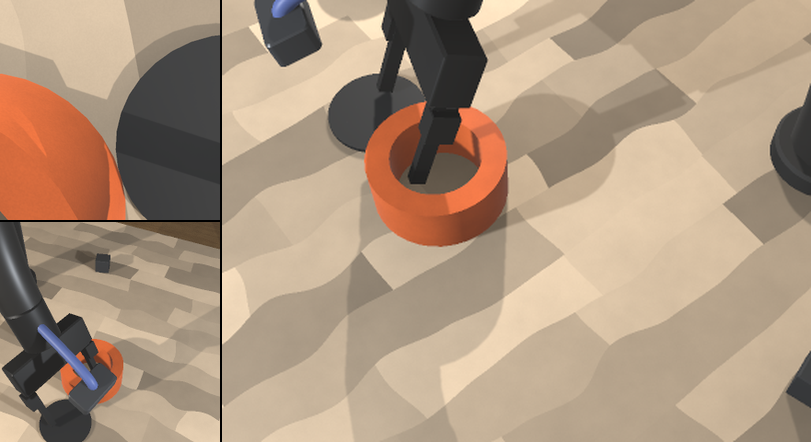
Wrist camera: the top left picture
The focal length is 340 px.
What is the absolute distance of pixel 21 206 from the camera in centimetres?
10.1

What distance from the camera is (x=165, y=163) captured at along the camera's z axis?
0.14m

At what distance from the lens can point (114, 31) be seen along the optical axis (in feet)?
0.43

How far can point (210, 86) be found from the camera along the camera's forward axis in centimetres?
12.4

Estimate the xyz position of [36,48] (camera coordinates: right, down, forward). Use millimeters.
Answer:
(-29, -25, 140)

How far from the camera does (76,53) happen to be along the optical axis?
137 mm

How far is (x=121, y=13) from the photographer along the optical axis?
0.13m

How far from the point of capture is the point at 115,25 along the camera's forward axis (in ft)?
0.43

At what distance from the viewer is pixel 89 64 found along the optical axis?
137mm

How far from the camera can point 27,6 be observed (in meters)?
0.14

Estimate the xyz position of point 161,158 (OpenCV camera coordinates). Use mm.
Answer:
(20, 19, 135)
